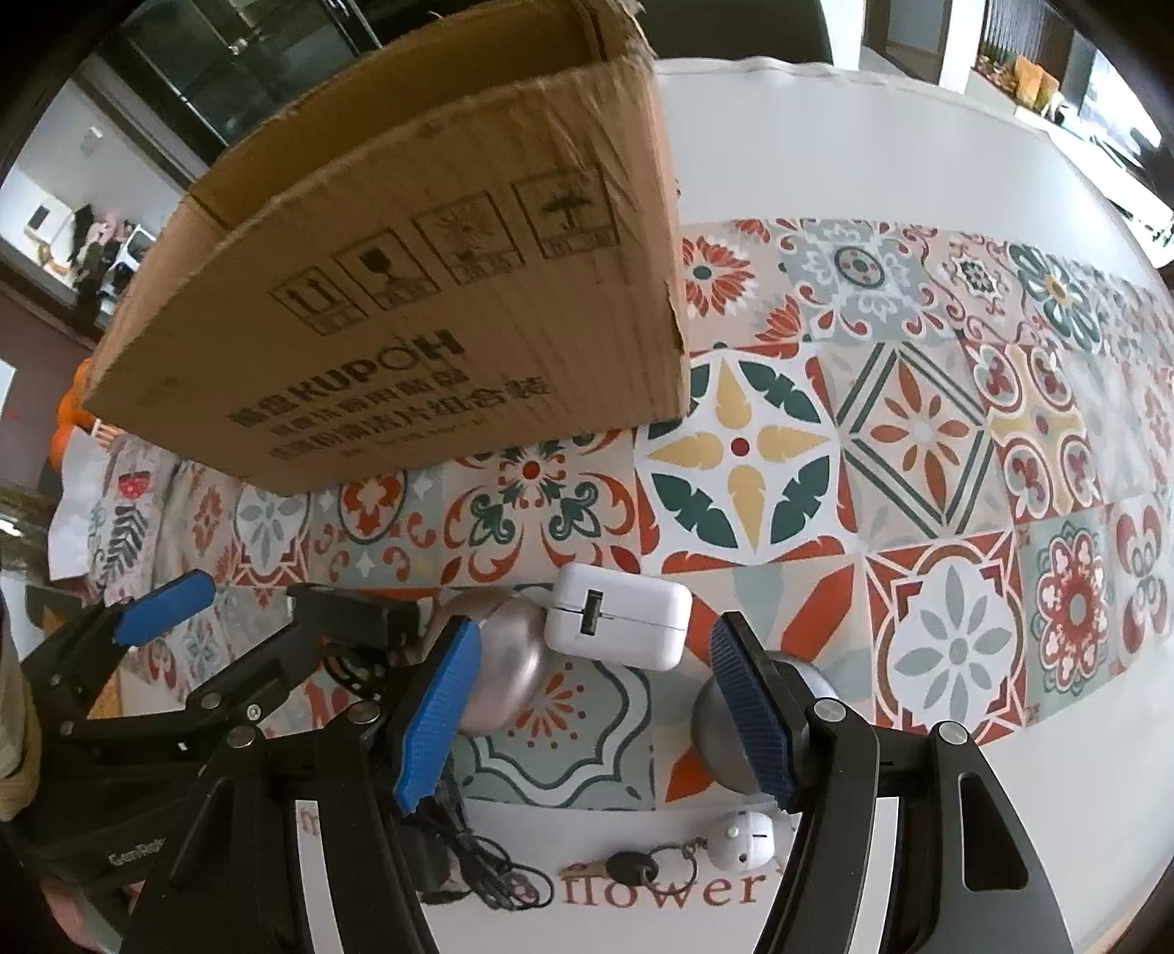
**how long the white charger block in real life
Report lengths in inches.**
1.8 inches.

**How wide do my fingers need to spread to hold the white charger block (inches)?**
1.1 inches.

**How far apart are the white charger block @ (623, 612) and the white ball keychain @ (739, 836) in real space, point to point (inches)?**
3.8 inches.

